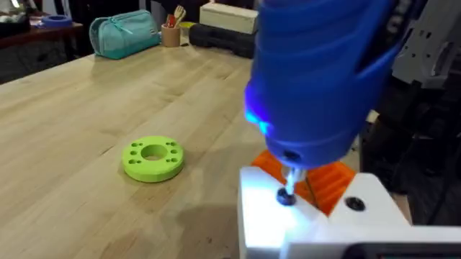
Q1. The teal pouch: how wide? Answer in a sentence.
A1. To grasp the teal pouch, the gripper must open about 4.6 inches.

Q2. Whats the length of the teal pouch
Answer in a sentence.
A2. At full length, the teal pouch measures close to 8.0 inches.

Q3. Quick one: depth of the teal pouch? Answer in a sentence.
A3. The scene depth at the teal pouch is 28.3 inches.

